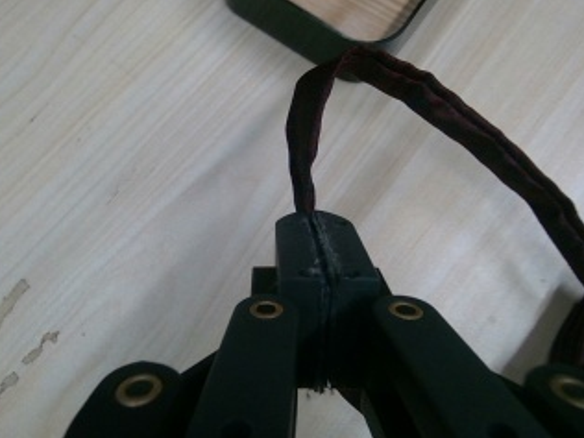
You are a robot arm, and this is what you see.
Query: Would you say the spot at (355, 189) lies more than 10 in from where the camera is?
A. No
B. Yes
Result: A
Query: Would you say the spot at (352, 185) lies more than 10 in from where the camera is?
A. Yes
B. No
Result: B
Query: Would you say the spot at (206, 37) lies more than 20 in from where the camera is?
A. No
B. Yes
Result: A
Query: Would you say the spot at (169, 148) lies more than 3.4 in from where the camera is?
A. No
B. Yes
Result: B
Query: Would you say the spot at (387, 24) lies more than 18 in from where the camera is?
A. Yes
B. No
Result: B
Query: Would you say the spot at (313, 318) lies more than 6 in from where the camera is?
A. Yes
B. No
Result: B
